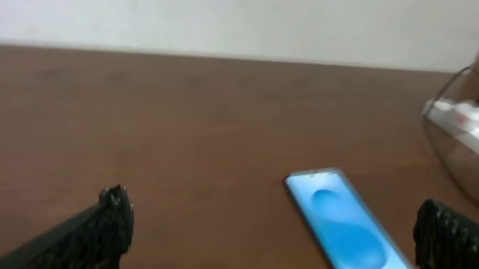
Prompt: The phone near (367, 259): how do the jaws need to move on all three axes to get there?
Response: Right by 8.7 cm, down by 19.3 cm, forward by 13.9 cm.

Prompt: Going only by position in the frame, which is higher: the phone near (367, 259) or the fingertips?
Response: The fingertips.

